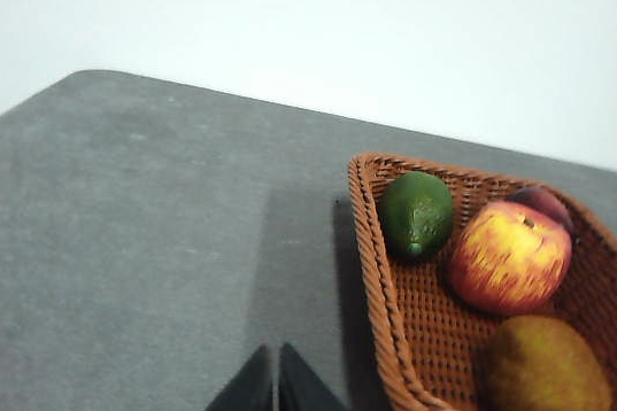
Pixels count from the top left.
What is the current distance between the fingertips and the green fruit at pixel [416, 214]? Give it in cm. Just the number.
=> 27.0
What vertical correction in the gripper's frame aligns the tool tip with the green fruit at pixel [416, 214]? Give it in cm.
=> down 4.5
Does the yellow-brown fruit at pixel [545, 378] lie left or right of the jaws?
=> right
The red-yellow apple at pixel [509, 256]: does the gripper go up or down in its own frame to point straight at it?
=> down
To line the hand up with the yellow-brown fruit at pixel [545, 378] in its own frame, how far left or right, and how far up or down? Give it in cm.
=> right 12.7, then down 8.0
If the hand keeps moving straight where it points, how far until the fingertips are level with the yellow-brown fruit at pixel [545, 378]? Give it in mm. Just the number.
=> 105
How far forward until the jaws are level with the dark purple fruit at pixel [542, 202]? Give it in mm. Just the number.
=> 269
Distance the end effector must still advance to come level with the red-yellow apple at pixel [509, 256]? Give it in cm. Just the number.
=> 19.1
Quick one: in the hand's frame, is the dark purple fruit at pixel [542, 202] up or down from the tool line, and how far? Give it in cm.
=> down 4.3
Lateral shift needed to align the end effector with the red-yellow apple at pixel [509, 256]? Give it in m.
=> right 0.142
